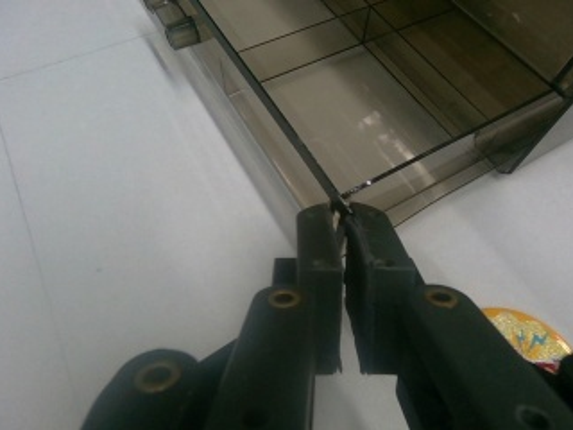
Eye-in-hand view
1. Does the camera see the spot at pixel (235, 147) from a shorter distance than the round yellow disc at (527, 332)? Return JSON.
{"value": false}
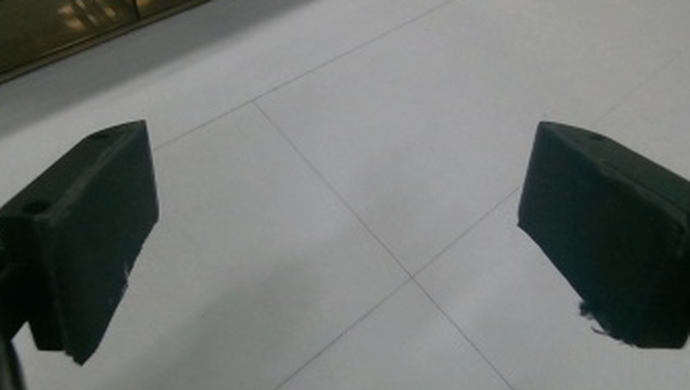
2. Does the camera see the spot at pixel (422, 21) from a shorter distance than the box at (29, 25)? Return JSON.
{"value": false}
